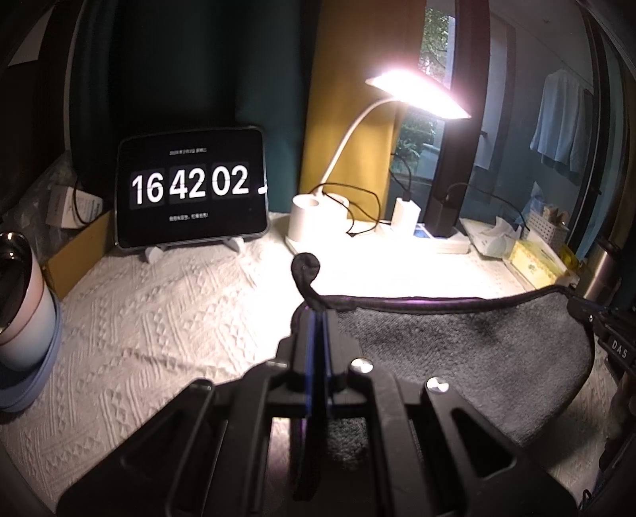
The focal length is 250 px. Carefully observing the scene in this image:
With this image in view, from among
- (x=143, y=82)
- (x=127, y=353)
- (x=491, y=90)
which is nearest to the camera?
(x=127, y=353)

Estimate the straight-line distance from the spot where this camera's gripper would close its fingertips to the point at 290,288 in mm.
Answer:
169

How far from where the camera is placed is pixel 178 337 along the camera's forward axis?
0.209 m

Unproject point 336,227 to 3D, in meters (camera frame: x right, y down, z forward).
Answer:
(0.030, -0.046, 0.379)

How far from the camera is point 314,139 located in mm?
356

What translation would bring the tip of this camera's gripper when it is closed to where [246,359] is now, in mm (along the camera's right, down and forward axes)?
(-65, 60, 75)

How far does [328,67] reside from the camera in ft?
0.916

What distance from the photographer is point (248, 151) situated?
354mm

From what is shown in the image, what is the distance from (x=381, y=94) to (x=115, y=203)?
436 millimetres

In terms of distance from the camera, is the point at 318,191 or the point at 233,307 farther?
the point at 318,191

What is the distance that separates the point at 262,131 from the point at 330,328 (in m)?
0.366

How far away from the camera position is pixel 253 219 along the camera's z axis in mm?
367

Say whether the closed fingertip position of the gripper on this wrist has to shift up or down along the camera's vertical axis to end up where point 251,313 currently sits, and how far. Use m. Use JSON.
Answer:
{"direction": "down", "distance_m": 0.027}

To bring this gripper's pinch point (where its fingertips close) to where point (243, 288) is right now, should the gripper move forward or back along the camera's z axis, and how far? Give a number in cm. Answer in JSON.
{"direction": "forward", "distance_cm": 15.4}

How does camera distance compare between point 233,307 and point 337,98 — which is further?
point 337,98

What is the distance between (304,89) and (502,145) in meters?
2.301

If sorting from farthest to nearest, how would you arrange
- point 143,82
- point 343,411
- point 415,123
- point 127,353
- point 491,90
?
1. point 415,123
2. point 491,90
3. point 143,82
4. point 127,353
5. point 343,411

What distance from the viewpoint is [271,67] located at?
29.0 cm

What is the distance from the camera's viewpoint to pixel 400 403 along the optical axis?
0.057 meters

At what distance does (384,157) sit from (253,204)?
0.223 meters

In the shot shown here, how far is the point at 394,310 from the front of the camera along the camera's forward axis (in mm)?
147

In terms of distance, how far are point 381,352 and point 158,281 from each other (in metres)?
0.282

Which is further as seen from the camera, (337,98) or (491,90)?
(491,90)

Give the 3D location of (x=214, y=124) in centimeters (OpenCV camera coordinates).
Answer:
(-17.3, -22.3, 33.9)

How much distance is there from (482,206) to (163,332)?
2.224 meters

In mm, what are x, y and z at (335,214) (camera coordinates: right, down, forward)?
(28, -64, 365)

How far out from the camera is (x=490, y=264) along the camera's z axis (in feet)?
1.332
